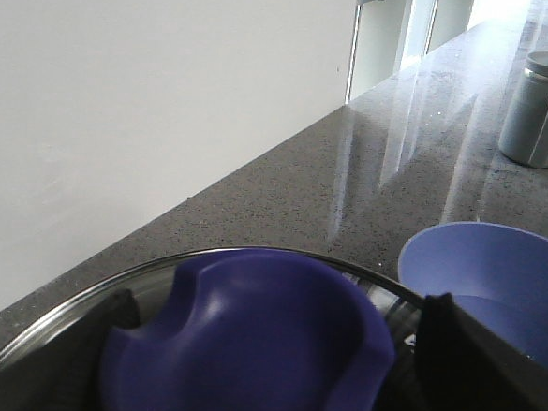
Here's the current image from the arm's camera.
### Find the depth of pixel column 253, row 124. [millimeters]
about 543 millimeters

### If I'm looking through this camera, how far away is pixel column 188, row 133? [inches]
about 17.9 inches

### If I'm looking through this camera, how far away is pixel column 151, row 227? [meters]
about 0.450 meters

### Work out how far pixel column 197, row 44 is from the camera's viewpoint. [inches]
about 16.4 inches

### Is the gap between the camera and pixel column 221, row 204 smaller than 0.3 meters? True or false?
false

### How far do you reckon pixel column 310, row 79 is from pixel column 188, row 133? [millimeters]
about 230 millimeters

